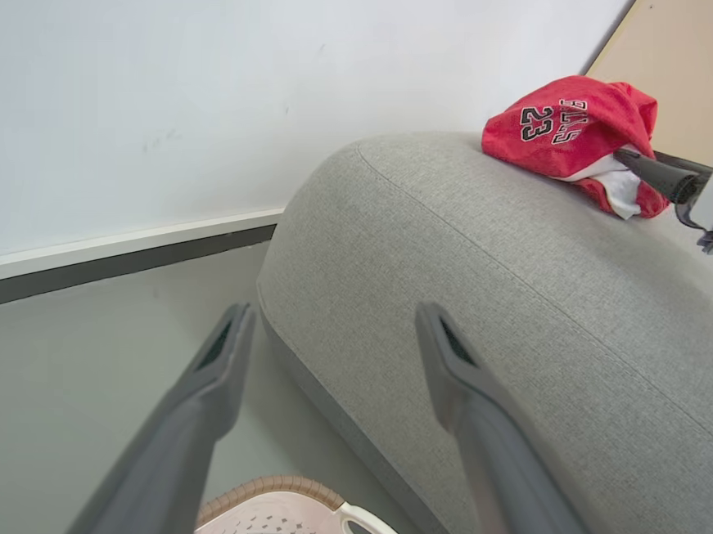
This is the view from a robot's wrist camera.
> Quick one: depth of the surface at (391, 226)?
36.1 cm.
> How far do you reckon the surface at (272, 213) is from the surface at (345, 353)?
41.3 cm.
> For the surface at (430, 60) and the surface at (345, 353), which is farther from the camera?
The surface at (430, 60).
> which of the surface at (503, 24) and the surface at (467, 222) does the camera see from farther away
The surface at (503, 24).
